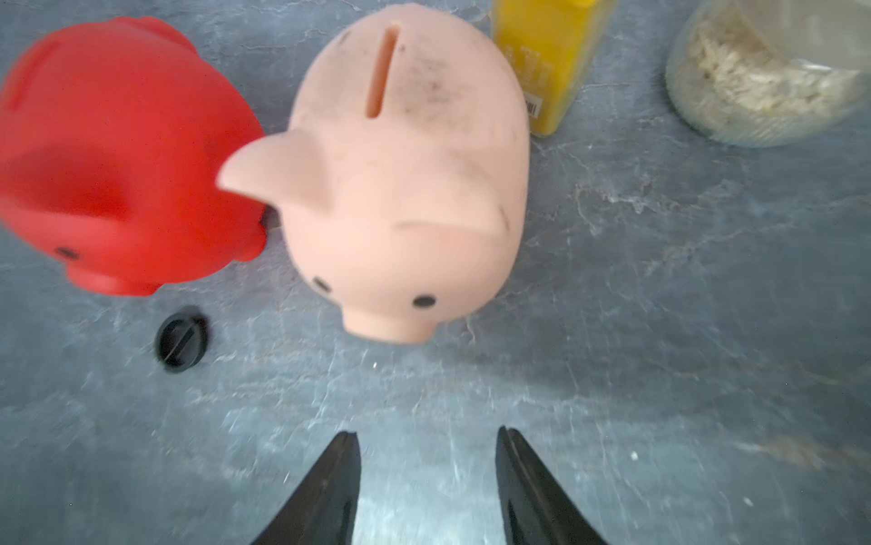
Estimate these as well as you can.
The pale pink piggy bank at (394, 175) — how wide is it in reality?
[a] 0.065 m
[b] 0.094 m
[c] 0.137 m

b

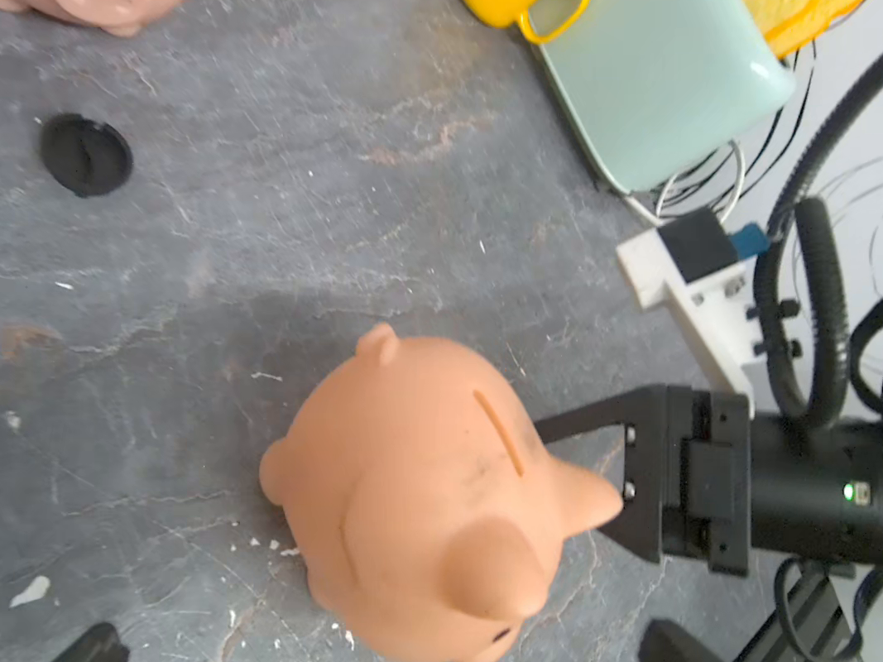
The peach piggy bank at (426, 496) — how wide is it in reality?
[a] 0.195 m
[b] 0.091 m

b

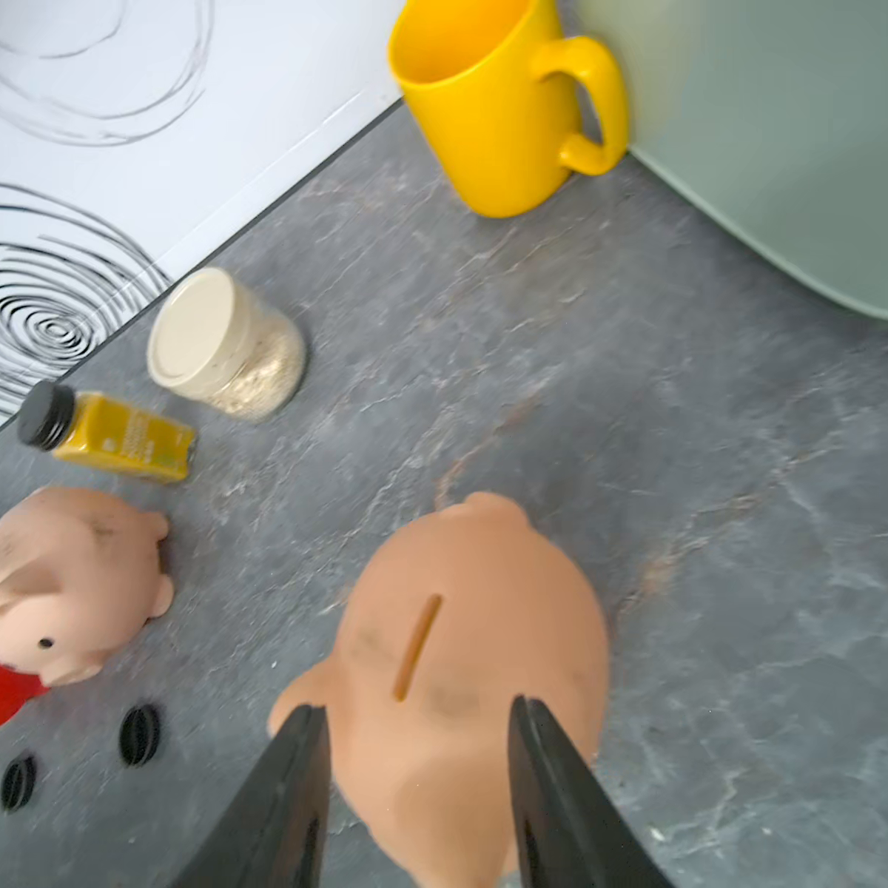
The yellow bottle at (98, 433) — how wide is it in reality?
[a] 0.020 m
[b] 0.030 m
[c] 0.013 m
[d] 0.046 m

d

